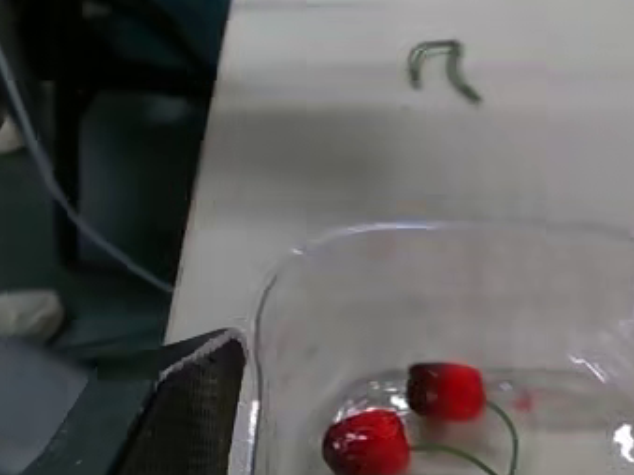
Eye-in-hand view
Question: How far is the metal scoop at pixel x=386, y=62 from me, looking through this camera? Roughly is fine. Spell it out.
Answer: not in the image

